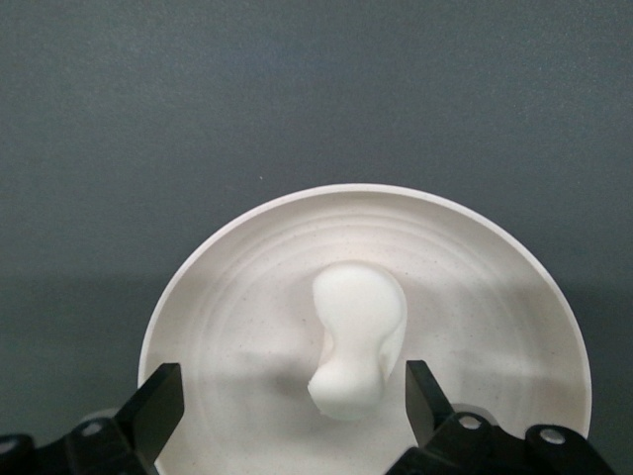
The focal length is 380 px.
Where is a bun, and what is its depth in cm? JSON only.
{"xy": [358, 336], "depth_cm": 17.7}
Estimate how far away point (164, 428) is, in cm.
13.4
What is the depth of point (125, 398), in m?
0.21
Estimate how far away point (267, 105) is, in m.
0.18
